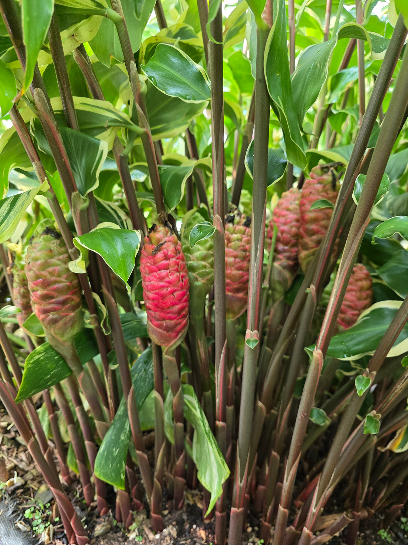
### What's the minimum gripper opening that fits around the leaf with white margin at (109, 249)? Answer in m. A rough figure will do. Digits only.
0.05

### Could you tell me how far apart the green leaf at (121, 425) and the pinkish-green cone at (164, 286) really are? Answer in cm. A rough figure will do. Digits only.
17

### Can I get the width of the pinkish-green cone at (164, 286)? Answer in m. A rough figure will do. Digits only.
0.04

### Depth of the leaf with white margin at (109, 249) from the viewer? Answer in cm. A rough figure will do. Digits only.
30

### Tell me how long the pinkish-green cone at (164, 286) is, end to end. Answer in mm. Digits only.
100

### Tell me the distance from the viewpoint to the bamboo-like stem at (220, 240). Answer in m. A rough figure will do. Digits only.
0.35

